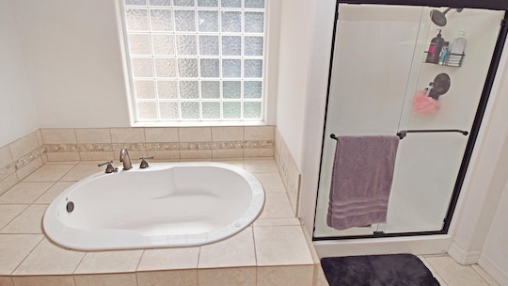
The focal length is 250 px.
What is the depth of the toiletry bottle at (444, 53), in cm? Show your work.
Endpoints: (446, 41), (442, 65)
Physical size ≈ 16.3 cm
Apparent size = √((446 − 442)² + (65 − 41)²) = 24 px
Depth = focal length × physical size / apparent size = 250 × 16.3 / 24 = 169.8 cm
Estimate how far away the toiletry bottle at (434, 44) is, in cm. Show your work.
Endpoints: (441, 29), (431, 63)
Physical size ≈ 24.1 cm
Apparent size = √((441 − 431)² + (63 − 29)²) = 35 px
Depth = focal length × physical size / apparent size = 250 × 24.1 / 35 = 172.1 cm
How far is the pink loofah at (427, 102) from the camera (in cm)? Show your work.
Endpoints: (412, 103), (439, 103)
Physical size ≈ 18.8 cm
Apparent size = 439 − 412 = 27 px
Depth = focal length × physical size / apparent size = 250 × 18.8 / 27 = 174.1 cm
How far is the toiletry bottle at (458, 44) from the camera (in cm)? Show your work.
Endpoints: (461, 30), (457, 55)
Physical size ≈ 16.5 cm
Apparent size = √((461 − 457)² + (55 − 30)²) = 25 px
Depth = focal length × physical size / apparent size = 250 × 16.5 / 25 = 165.0 cm
